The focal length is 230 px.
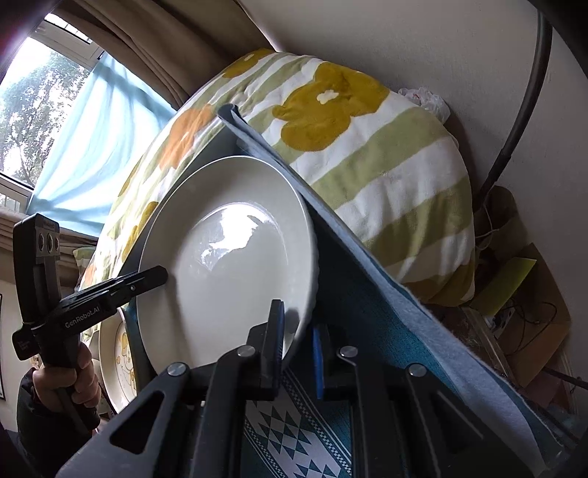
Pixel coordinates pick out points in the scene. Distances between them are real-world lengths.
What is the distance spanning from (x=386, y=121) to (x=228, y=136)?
284 millimetres

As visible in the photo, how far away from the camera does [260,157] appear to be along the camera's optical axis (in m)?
0.15

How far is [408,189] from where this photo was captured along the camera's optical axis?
0.30 m

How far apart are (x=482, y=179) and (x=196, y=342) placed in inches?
28.46

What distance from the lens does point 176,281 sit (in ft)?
0.63

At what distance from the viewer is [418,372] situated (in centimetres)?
6.4

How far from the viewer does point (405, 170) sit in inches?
11.95

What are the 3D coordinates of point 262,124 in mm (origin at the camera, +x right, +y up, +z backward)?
(-78, 307, -485)

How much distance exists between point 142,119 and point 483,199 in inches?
61.35

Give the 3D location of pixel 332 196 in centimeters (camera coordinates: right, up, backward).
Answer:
(6.2, 9.0, -36.0)

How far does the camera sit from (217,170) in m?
0.17

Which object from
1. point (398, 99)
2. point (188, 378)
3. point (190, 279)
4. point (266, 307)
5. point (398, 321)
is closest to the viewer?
point (188, 378)

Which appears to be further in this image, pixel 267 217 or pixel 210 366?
pixel 267 217

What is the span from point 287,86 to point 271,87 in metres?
0.06

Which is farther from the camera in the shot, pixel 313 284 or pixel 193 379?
pixel 313 284

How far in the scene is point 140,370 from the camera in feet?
0.56

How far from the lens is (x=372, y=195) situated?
1.064 ft

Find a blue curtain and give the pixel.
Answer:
(95,146)
